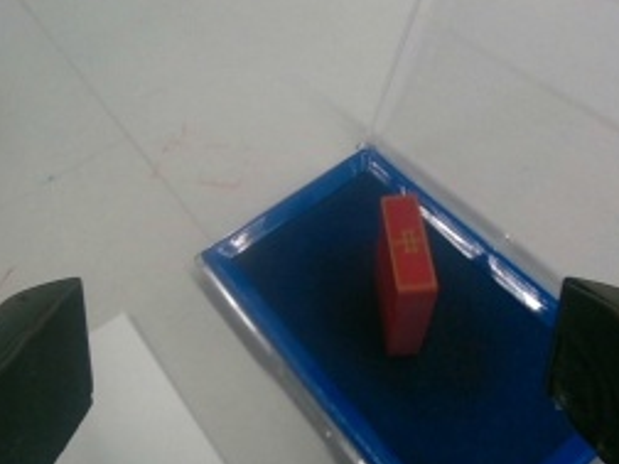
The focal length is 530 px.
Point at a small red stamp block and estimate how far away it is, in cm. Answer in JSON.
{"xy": [406, 273], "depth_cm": 14.0}
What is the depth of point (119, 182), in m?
0.248
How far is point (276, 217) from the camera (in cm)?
20.5
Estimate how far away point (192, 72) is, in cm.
28.2
